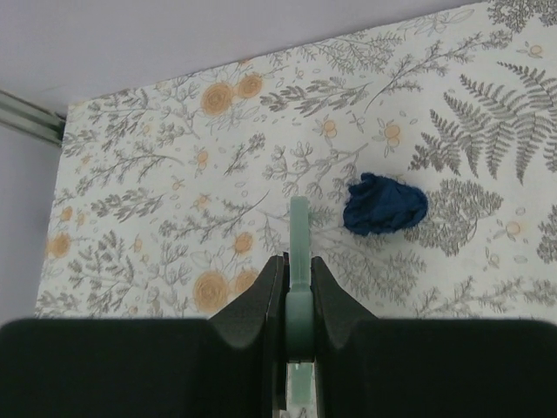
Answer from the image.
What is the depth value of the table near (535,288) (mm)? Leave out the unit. 244
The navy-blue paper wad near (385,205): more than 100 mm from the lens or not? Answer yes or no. yes
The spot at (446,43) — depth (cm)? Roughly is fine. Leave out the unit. 31
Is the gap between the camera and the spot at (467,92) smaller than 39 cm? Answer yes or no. yes
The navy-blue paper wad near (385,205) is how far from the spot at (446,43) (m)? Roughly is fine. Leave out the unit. 0.15
